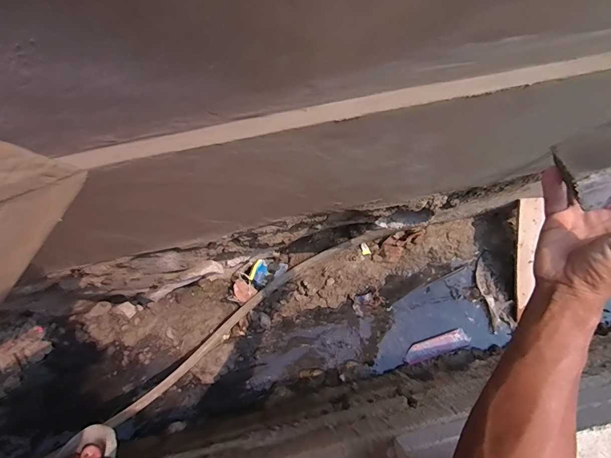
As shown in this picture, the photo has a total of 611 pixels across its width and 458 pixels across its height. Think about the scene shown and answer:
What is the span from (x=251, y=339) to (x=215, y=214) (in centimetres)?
50.1

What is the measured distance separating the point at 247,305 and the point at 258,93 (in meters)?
0.650

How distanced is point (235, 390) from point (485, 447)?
650 mm

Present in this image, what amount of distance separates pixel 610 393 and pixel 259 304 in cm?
66.0

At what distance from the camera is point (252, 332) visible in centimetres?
89.2

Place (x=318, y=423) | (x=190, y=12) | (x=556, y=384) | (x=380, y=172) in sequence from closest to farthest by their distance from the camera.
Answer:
(x=190, y=12) < (x=556, y=384) < (x=380, y=172) < (x=318, y=423)

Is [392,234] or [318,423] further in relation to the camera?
[392,234]

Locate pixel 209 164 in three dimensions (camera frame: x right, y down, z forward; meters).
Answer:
(-0.094, -0.064, 0.362)

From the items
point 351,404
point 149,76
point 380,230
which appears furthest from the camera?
point 380,230

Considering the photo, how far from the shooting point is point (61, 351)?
882 millimetres

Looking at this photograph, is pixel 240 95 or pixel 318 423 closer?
pixel 240 95

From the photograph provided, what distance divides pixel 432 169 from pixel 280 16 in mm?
309

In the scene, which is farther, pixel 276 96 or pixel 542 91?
pixel 542 91

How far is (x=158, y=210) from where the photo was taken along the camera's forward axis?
0.435 metres

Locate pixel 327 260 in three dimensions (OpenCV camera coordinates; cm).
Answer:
(5.4, 7.9, 91.3)

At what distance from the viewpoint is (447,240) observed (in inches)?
36.39

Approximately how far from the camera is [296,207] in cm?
52.8

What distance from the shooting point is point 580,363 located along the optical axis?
303 mm

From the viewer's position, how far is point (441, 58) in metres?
0.311

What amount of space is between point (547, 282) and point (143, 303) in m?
0.842

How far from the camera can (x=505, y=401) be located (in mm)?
309

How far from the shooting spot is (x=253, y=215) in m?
0.503

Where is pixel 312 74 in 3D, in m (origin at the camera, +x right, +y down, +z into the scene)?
(0.006, -0.128, 0.303)
